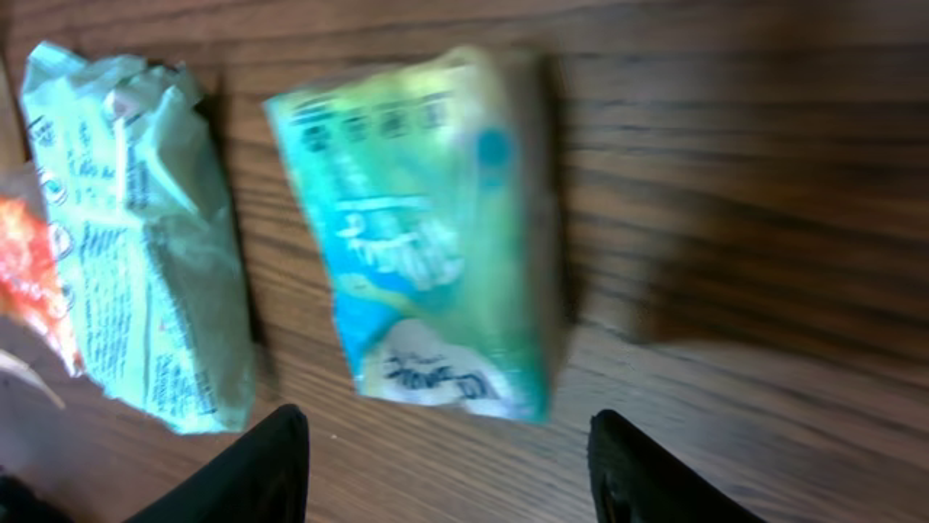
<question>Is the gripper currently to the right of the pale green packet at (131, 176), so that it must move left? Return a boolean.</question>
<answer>true</answer>
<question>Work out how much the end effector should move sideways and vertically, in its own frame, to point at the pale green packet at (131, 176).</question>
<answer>0.089 meters to the left, 0.039 meters up</answer>
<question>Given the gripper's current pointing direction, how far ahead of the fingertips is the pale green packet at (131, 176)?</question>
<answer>0.052 meters</answer>
